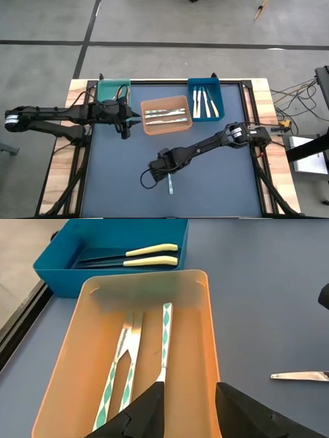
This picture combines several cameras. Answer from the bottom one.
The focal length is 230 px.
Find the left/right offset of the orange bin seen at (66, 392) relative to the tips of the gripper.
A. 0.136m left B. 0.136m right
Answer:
A. 0.136m left
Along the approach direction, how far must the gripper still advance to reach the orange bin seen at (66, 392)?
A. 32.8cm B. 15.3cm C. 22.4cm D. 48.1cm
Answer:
B. 15.3cm
